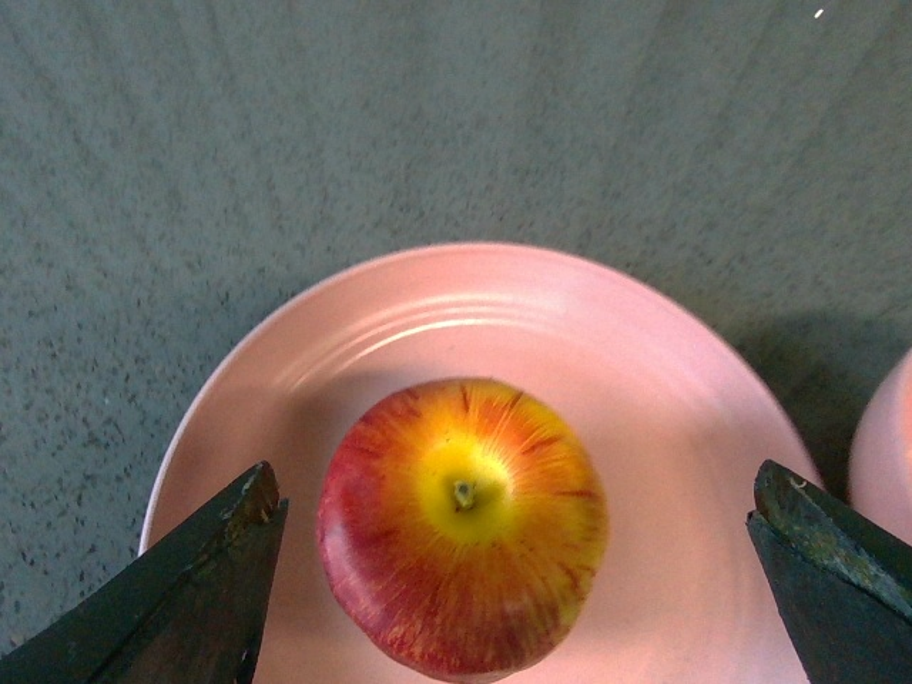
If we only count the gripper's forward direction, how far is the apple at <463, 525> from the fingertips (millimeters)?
8 mm or so.
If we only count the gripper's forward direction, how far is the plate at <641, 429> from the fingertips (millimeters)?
82 mm or so.
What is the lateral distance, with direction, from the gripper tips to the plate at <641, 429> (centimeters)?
5.7 cm right, more or less.
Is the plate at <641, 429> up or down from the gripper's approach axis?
You'd move down.
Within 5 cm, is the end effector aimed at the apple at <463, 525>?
yes
